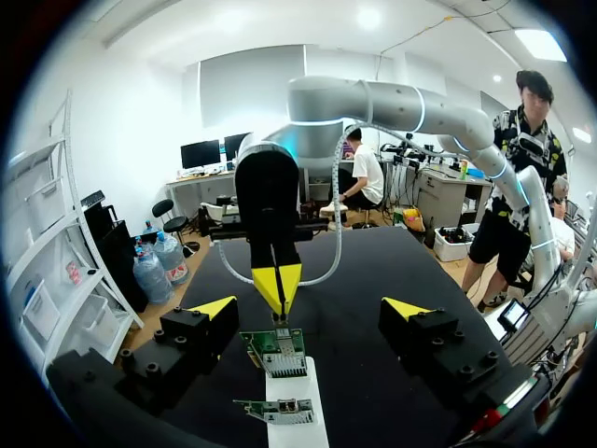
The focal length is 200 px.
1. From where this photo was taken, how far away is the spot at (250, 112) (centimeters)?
237.8 cm
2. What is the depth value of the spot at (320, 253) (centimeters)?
55.2 cm
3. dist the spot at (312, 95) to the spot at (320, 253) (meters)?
0.424 m
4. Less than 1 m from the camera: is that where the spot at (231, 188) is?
no
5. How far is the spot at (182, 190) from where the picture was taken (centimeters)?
245.2 cm
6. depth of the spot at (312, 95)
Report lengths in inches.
7.7 in
